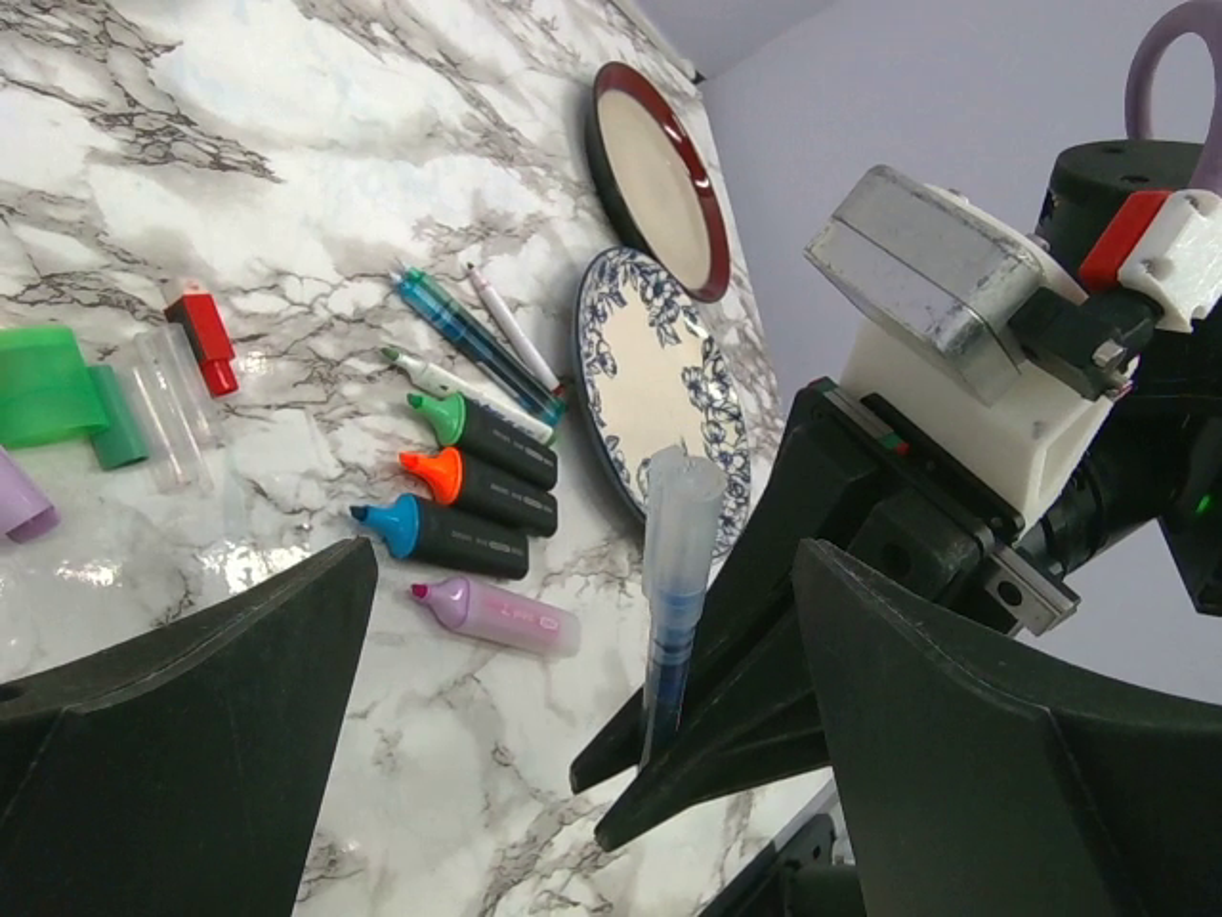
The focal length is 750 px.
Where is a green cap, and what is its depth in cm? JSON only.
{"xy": [121, 447], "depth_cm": 22.1}
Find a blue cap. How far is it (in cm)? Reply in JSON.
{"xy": [396, 524], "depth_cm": 29.4}
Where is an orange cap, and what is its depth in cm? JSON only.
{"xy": [440, 469], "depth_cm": 32.1}
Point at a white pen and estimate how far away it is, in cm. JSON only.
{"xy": [434, 381], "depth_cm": 34.0}
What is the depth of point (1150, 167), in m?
0.189
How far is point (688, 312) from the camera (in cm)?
57.2
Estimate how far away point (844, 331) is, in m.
0.773
